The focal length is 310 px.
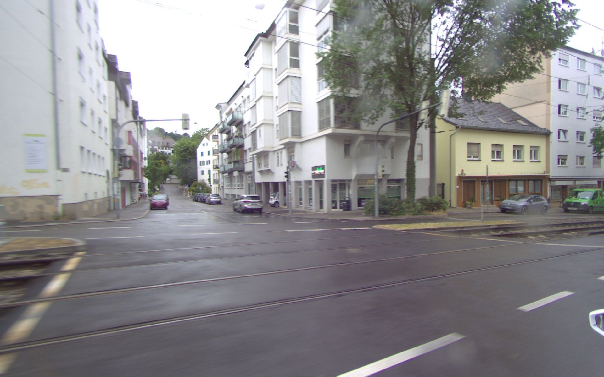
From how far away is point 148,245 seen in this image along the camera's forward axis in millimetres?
7853

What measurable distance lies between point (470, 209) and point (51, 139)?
91.0ft

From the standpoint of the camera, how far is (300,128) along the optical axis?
25.8 m

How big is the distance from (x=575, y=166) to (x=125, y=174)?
169 feet

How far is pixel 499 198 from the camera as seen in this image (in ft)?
85.0

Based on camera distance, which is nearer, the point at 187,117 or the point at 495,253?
the point at 495,253

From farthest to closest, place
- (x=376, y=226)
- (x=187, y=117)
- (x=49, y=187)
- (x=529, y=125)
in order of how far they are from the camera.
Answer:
(x=529, y=125)
(x=187, y=117)
(x=49, y=187)
(x=376, y=226)

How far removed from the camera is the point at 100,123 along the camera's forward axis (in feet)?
81.5

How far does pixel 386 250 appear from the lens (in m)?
7.51

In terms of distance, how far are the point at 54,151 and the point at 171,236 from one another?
36.0ft

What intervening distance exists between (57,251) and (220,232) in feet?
13.9

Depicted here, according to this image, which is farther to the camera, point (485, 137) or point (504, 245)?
point (485, 137)

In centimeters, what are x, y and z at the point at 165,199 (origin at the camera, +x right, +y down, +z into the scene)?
(-1467, 82, 3275)

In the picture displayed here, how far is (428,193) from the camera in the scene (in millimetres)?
22933

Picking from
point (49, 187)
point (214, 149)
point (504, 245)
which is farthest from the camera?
point (214, 149)

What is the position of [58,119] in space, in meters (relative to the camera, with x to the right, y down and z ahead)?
(-12.45, -3.46, 15.69)

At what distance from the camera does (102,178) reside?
2460 centimetres

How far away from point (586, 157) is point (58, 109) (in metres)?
50.6

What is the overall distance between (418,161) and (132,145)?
35.8m

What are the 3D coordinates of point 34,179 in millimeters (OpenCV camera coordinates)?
(-13344, -532, 15308)

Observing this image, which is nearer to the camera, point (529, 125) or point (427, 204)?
point (427, 204)

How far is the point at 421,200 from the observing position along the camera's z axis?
69.6 ft

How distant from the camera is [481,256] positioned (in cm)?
692
